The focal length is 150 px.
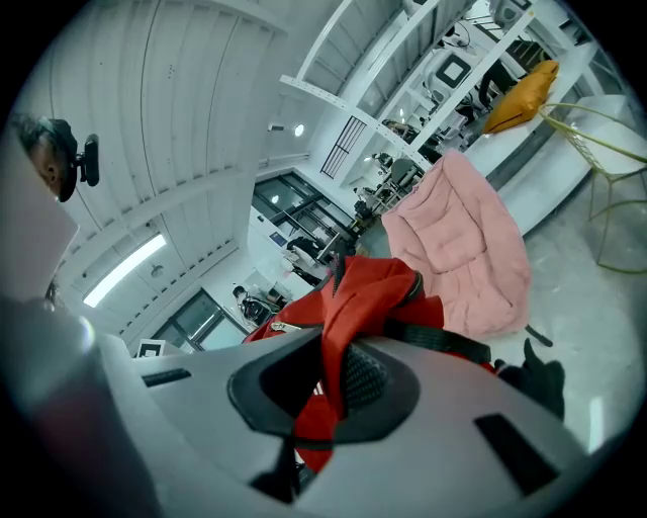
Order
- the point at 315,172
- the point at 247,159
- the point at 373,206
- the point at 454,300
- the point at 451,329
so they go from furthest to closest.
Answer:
the point at 315,172 > the point at 373,206 > the point at 247,159 > the point at 454,300 > the point at 451,329

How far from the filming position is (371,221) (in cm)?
520.9

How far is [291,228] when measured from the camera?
15.399ft

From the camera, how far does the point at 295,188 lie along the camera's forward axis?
5742 mm

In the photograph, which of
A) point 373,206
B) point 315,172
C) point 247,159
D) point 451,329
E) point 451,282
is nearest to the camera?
point 451,329

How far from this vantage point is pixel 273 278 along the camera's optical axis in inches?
117.69

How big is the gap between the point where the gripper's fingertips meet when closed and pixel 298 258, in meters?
3.588

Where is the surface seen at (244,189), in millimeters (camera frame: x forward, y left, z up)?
(2215, 1388, 1099)

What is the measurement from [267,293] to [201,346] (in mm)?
1717

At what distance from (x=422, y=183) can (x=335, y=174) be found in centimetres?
626.9

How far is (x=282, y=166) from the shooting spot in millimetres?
5555

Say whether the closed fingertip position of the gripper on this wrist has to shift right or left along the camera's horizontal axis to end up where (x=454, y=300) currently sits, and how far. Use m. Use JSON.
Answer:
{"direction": "right", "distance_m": 0.599}

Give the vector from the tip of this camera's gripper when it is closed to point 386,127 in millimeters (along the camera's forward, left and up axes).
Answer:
(530, -318, 733)

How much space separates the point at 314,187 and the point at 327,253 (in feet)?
13.433

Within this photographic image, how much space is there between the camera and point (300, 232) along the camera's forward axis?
4.742m

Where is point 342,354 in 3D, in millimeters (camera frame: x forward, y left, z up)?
(83, -9, -60)

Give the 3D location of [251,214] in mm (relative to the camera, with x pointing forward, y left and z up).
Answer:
(3923, 2154, 1153)

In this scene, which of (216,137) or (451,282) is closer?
(451,282)

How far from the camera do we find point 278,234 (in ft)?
12.999

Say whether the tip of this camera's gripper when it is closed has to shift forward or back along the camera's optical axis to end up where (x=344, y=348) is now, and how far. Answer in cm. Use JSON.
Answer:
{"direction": "back", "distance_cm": 2.3}

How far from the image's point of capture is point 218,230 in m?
2.559

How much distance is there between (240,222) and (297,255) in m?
1.507

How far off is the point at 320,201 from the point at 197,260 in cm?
460.3

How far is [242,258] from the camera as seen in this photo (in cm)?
314.5

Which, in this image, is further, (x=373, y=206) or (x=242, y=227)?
(x=373, y=206)

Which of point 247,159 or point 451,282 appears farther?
point 247,159

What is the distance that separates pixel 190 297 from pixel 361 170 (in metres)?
7.096
